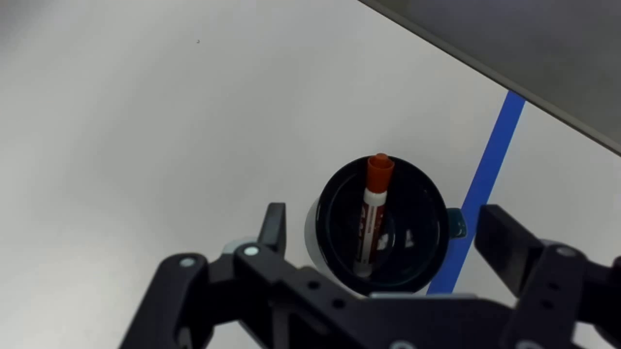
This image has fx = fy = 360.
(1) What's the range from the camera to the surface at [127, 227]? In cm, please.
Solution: 31.4 centimeters
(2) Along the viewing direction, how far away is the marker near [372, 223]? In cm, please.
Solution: 27.8 centimeters
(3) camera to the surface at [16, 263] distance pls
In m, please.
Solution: 0.294 meters
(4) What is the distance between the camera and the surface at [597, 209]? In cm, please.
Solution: 39.7 centimeters
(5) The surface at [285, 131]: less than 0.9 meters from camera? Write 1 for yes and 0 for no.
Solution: 1
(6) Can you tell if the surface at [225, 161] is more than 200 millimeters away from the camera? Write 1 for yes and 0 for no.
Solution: 1
